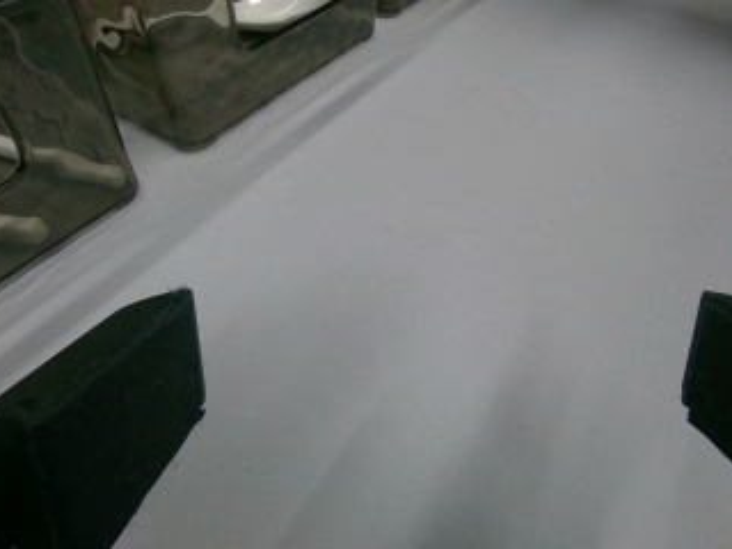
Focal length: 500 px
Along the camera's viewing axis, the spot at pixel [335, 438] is 143mm out.
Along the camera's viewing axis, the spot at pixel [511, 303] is 176mm out.
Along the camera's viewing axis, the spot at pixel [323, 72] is 267mm out.
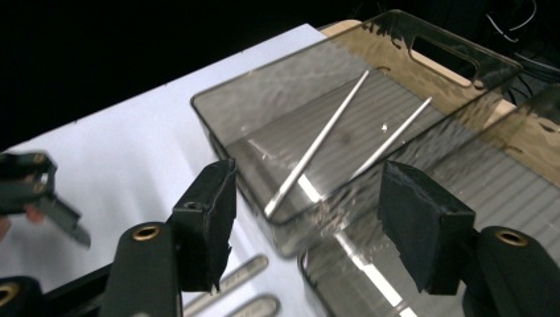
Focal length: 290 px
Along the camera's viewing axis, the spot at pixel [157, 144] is 339mm out.
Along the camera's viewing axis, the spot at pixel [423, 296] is 214mm out.
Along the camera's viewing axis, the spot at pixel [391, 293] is 217mm out.
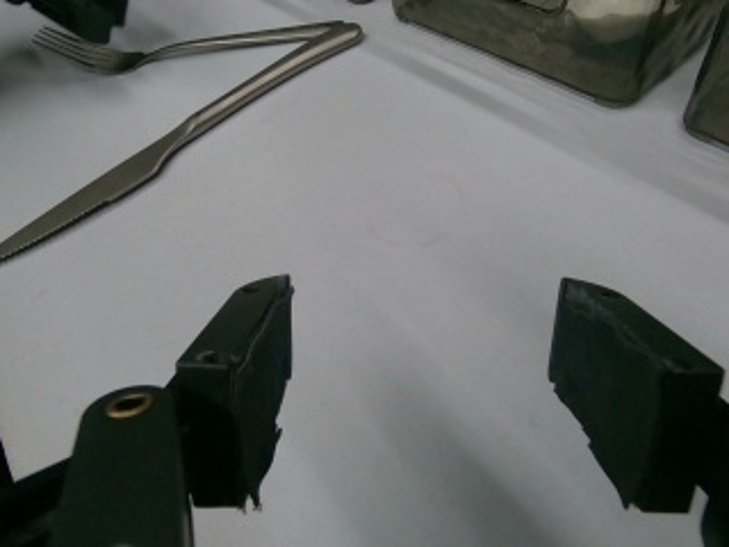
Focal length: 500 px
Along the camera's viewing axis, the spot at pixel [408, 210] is 197mm out.
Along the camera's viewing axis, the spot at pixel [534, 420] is 140mm out.
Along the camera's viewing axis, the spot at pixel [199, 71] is 295mm out.
